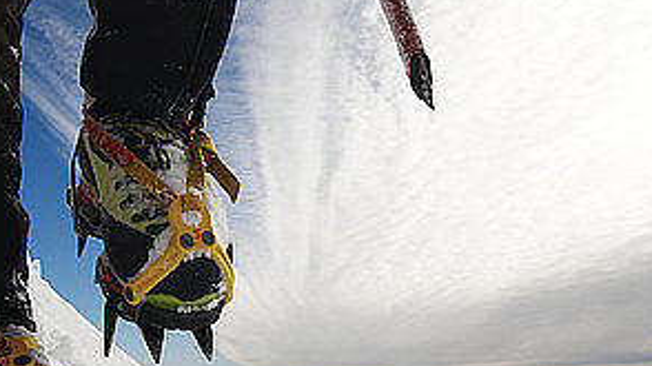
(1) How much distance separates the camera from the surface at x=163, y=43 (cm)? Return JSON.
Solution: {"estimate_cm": 67.0}
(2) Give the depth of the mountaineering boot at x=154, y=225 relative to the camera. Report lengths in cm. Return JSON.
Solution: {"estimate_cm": 66.0}
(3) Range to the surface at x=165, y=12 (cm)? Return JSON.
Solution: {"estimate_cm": 66.1}
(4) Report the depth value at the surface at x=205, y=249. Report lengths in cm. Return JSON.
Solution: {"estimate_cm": 64.9}
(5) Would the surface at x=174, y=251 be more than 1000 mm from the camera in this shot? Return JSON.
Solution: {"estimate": false}
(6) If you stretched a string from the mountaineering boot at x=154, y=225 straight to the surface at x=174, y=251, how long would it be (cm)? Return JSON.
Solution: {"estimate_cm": 3.1}
